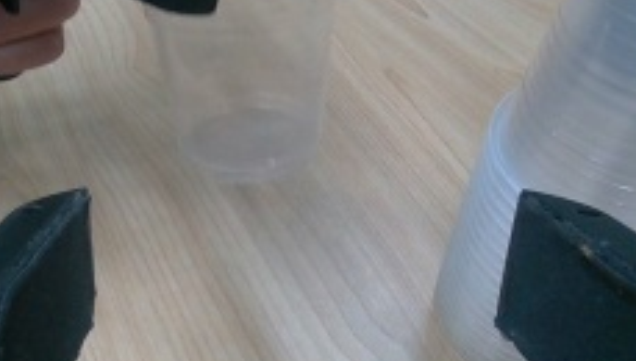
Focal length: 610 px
> How far is pixel [531, 104] from where the picture was taken? Round it.
17 cm
> At what distance from the camera does pixel [56, 18] appear? Round it.
22 cm
> What's the camera depth reading for pixel [420, 120]? Round it.
34 cm
> What's the depth to pixel [176, 1]? Round it.
14 cm
> Could you estimate how far pixel [381, 348] is from the camera? Round it.
24 cm
> Distance from pixel [148, 181] to pixel [56, 18]? Round it.
10 cm
> Pixel [420, 120] and pixel [631, 112]: distance? Round it.
19 cm
